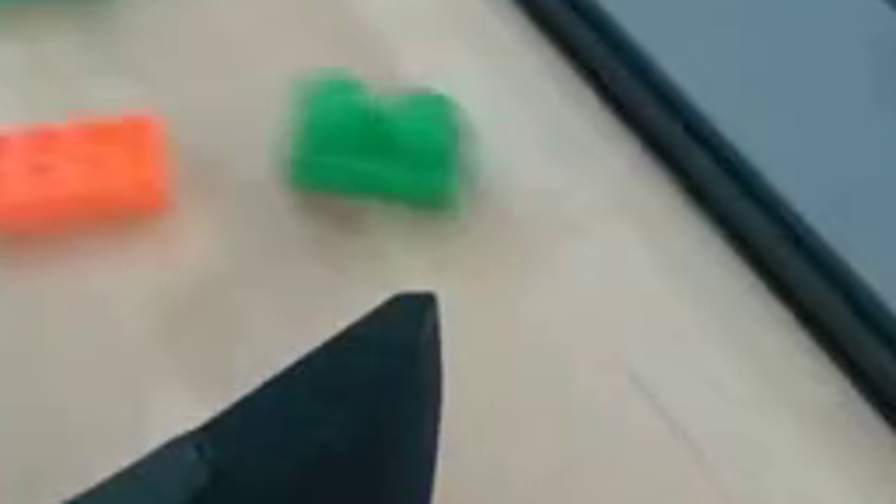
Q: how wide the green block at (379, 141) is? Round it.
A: about 4 cm
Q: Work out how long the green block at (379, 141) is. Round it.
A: about 6 cm
